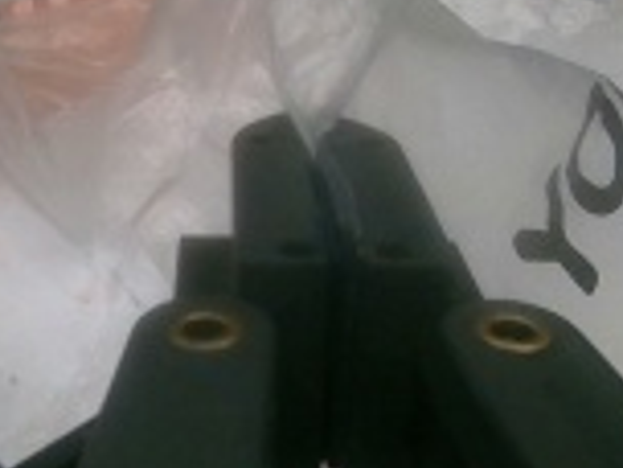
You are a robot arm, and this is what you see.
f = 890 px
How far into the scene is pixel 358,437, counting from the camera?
8.3 cm.
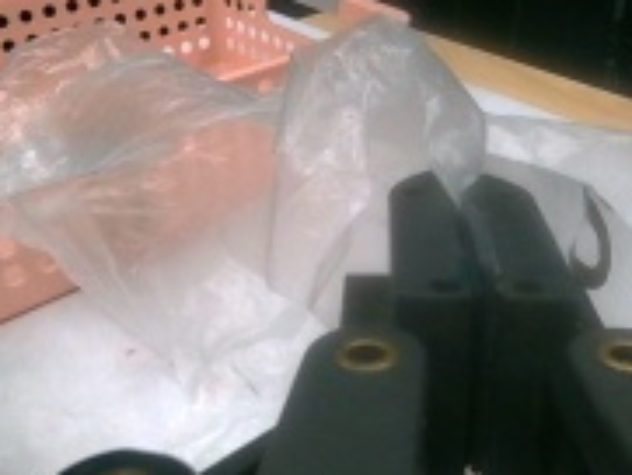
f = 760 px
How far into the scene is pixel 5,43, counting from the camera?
50.4 cm.
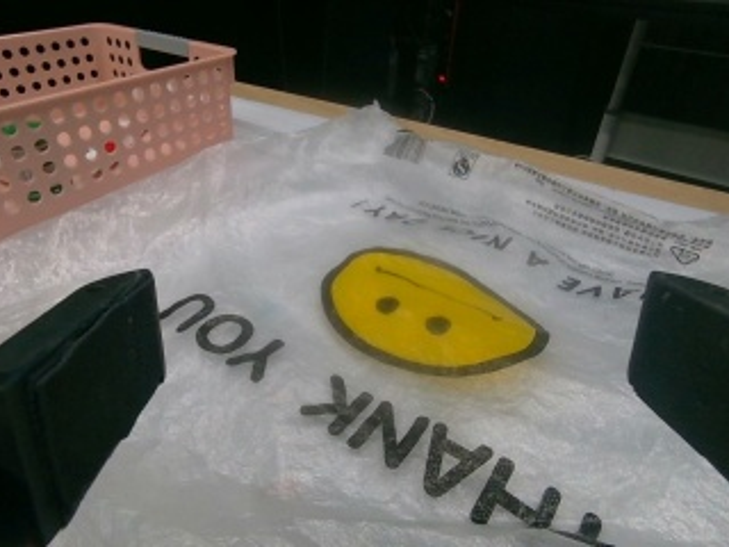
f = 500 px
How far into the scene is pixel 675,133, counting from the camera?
142.3 cm.
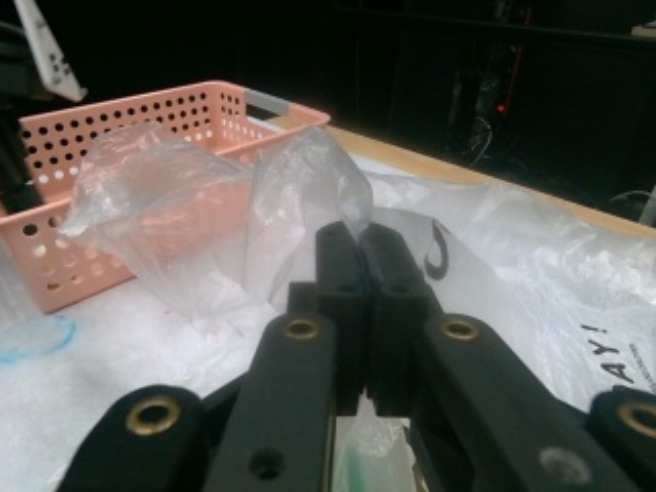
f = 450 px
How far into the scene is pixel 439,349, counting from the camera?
6.8 cm.
